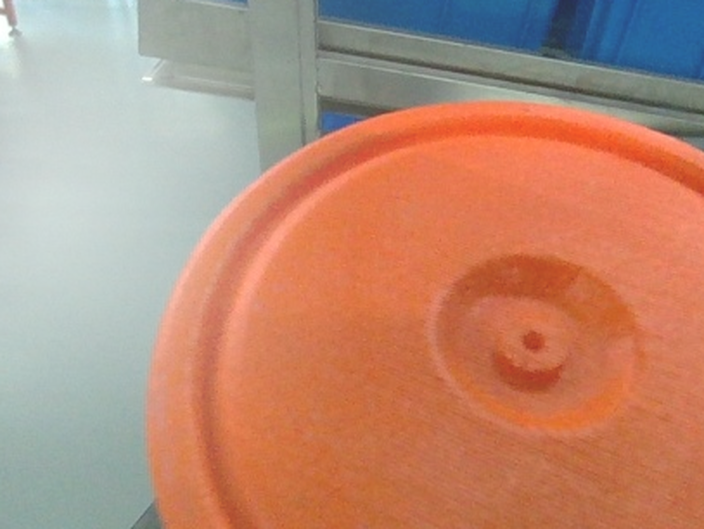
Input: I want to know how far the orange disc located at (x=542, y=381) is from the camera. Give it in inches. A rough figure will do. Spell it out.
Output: three inches
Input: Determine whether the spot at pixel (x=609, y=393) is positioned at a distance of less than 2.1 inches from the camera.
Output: nope
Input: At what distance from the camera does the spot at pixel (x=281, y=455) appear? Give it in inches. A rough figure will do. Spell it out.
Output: three inches
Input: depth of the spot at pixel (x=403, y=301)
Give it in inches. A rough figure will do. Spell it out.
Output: three inches
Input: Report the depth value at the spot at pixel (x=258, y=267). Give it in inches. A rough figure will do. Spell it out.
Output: three inches
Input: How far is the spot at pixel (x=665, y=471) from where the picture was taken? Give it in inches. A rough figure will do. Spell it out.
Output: three inches
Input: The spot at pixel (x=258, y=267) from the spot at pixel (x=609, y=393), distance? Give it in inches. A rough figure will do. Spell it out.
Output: two inches
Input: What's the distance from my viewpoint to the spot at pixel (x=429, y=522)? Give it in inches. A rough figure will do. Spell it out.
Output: three inches
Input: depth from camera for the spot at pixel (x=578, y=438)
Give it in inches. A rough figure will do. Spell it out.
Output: three inches
